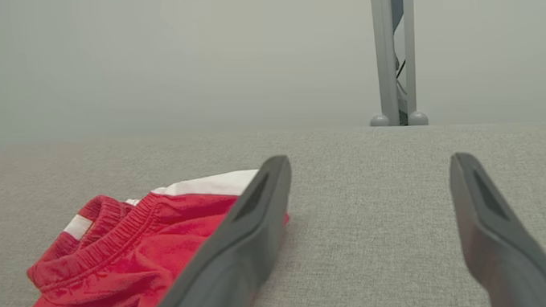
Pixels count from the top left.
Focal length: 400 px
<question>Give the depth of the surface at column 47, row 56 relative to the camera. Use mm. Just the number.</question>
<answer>880</answer>
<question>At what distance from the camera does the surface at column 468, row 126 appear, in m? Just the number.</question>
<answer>0.434</answer>
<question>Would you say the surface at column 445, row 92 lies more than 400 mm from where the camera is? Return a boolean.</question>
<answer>True</answer>
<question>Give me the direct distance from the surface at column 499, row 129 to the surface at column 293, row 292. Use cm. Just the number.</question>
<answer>29.4</answer>
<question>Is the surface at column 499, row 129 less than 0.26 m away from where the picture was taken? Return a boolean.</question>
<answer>False</answer>
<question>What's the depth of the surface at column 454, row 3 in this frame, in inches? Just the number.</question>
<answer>23.6</answer>
